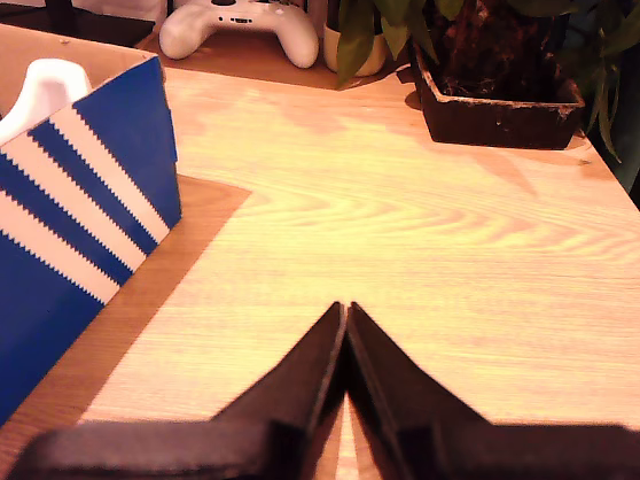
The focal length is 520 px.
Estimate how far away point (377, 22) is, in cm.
49.1
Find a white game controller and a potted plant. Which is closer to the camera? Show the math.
White game controller: pixel (237, 22), depth ≈ 54.3 cm
Potted plant: pixel (497, 31), depth ≈ 45.5 cm
Depths: 45.5 < 54.3
Closer: potted plant
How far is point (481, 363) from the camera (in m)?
0.268
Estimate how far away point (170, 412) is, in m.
0.233
